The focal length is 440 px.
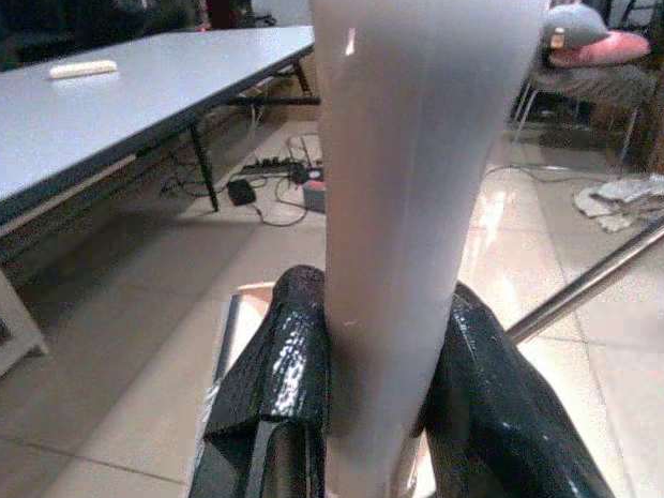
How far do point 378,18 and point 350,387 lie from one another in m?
0.056

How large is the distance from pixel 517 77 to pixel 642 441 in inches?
39.16

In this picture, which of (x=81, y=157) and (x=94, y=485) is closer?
(x=81, y=157)

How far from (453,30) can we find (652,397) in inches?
42.65

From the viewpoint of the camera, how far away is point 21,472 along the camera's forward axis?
2.835ft

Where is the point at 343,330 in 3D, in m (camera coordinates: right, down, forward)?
(0.002, 0.012, 0.067)

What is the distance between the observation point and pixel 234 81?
0.682 metres

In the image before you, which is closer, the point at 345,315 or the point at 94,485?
the point at 345,315

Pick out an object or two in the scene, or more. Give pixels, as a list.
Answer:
- dustpan handle [412,208]

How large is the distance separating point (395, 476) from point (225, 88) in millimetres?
657

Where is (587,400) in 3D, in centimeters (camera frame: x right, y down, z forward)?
(52.0, 30.8, 88.4)

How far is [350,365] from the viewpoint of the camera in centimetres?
6.9

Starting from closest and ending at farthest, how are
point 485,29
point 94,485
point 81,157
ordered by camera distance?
point 485,29 < point 81,157 < point 94,485

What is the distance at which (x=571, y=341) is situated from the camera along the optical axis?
3.324 ft

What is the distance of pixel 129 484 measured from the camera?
0.823 meters

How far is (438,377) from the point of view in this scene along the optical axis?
7.5cm

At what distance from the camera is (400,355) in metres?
0.066

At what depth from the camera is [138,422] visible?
931 mm
